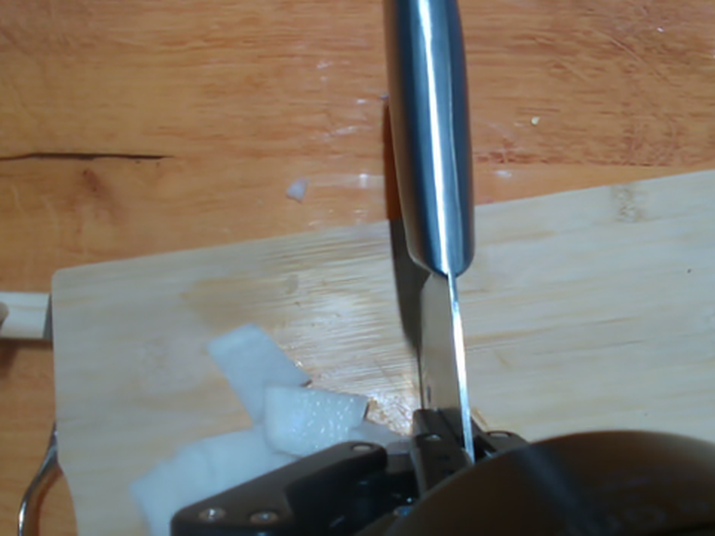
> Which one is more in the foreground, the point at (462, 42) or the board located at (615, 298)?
point at (462, 42)
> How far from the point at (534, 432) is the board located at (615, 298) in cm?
6.1
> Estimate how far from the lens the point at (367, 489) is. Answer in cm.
13.5
